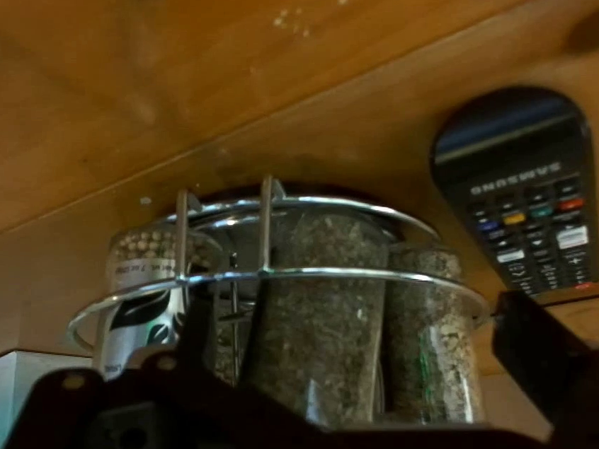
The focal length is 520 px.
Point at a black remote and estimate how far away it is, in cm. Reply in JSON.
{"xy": [510, 152], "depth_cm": 15.3}
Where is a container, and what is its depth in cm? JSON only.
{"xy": [432, 384], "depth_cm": 17.7}
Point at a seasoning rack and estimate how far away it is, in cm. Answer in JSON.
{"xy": [224, 214], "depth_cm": 18.4}
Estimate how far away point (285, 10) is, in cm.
11.6
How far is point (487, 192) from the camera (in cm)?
16.6
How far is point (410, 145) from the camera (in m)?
0.17
